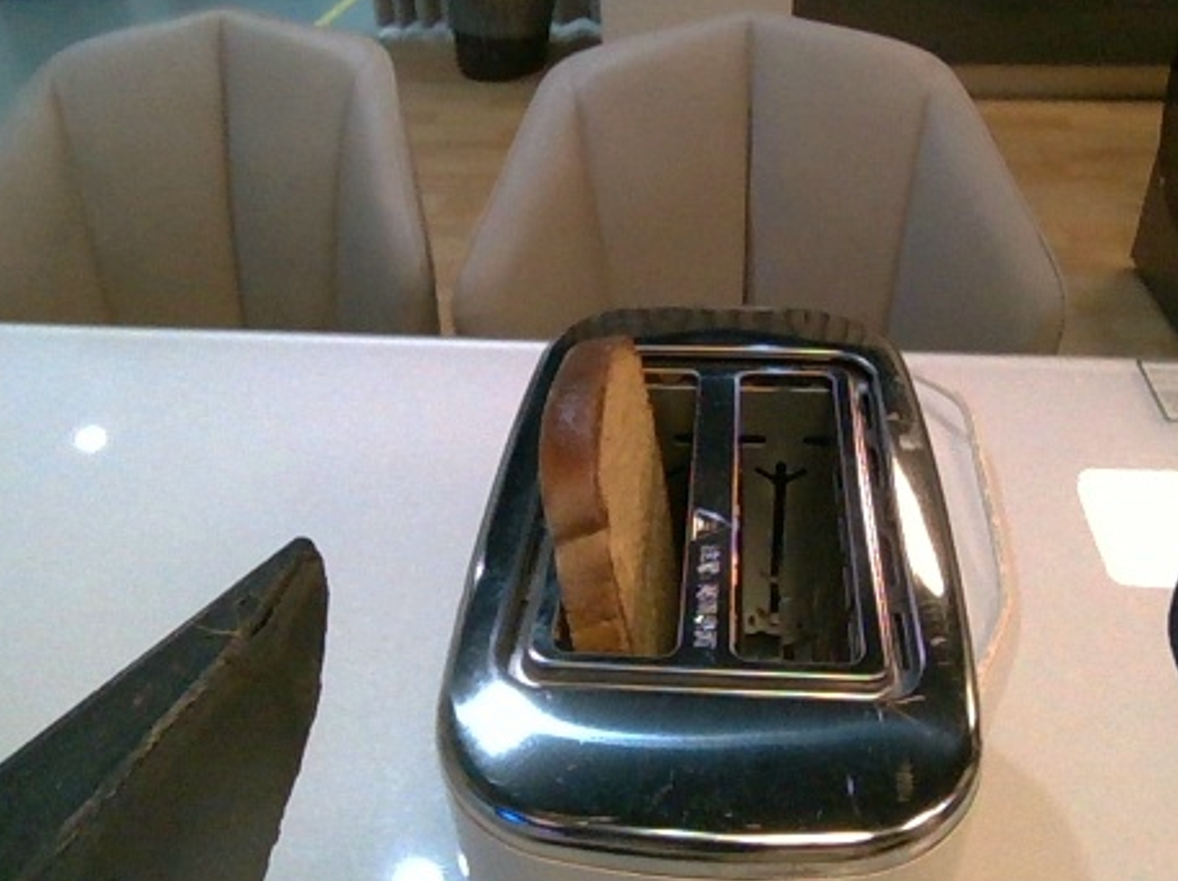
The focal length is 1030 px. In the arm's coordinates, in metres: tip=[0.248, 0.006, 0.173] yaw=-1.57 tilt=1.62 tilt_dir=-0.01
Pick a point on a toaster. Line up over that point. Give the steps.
Toaster: pixel (715, 712)
Going straight down, the gripper lands: below the image
Offset right in the image: about 0.002 m
Offset up in the image: about 0.123 m
Image right, in the arm's axes = (cos(yaw), sin(yaw)) = (cos(-1.57), sin(-1.57)) = (0.001, -1.000)
Image up, in the arm's axes = (-sin(yaw), cos(yaw)) = (1.000, 0.001)
Move = offset right * image right + offset up * image up = 0.002 * (0.001, -1.000) + 0.123 * (1.000, 0.001) = (0.123, -0.002) m
Goal = tip + move = (0.248, 0.006) + (0.123, -0.002) = (0.371, 0.004) m
Length of the move = sqrt(0.123^2 + (-0.002)^2) = 0.123 m
Lined up before moving (within 0.02 m)? 0.123 >= 0.02, so no
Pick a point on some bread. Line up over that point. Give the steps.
Bread: pixel (604, 490)
Going straight down, the gripper lands: below the image
Offset right in the image: about -0.028 m
Offset up in the image: about 0.177 m
Image right, in the arm's axes = (cos(yaw), sin(yaw)) = (cos(-1.57), sin(-1.57)) = (0.001, -1.000)
Image up, in the arm's axes = (-sin(yaw), cos(yaw)) = (1.000, 0.001)
Move = offset right * image right + offset up * image up = -0.028 * (0.001, -1.000) + 0.177 * (1.000, 0.001) = (0.177, 0.028) m
Goal = tip + move = (0.248, 0.006) + (0.177, 0.028) = (0.425, 0.034) m
Length of the move = sqrt(0.177^2 + 0.028^2) = 0.179 m
Lined up before moving (within 0.02 m)? 0.179 >= 0.02, so no
